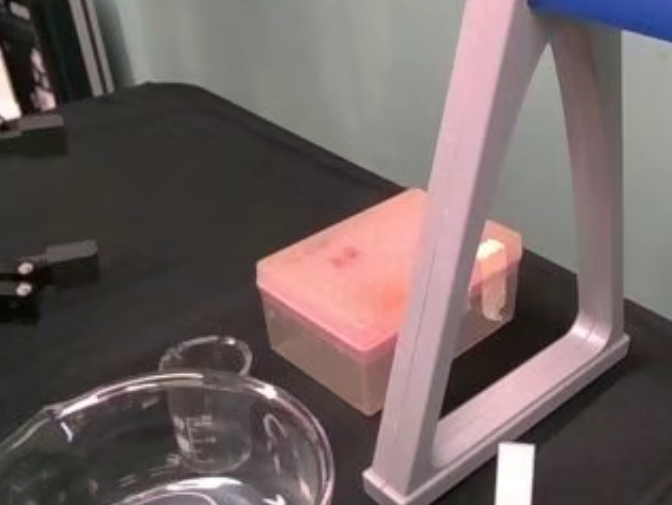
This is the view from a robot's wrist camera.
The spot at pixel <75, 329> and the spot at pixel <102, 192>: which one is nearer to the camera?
The spot at pixel <75, 329>.
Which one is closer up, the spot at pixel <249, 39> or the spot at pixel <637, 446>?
The spot at pixel <637, 446>.
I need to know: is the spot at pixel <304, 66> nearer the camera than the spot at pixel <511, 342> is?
No.
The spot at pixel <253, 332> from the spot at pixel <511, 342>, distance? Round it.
~6 inches.
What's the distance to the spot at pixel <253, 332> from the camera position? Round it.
~19 inches.
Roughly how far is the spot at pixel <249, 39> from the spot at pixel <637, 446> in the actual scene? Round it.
~40 inches.
